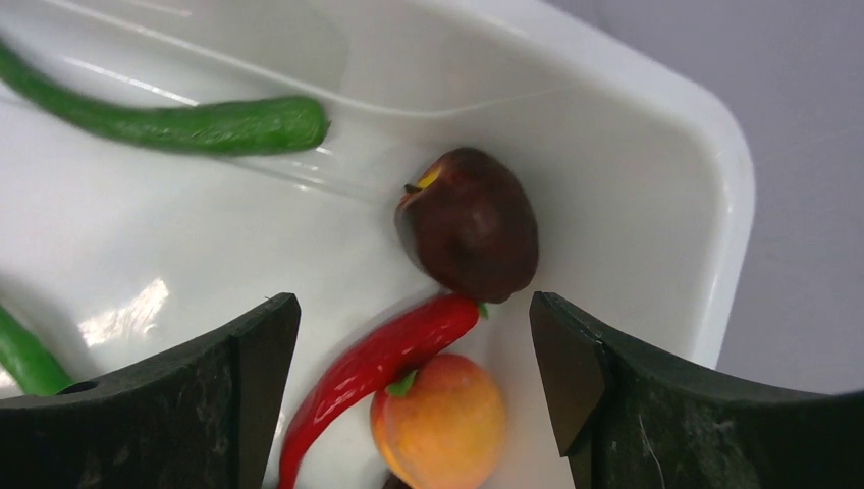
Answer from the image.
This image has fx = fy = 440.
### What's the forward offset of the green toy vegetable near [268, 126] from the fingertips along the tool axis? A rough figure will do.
About 99 mm.

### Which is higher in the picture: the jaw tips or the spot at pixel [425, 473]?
In the picture, the jaw tips appear higher than the spot at pixel [425, 473].

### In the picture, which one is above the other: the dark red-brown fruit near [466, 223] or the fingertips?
In the picture, the dark red-brown fruit near [466, 223] is above the fingertips.

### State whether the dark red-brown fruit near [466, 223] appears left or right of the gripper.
Right, I think.

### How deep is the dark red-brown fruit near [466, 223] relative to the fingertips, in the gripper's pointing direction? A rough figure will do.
Estimated 61 mm.

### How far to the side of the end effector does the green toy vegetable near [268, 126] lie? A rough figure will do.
My estimate is 72 mm left.

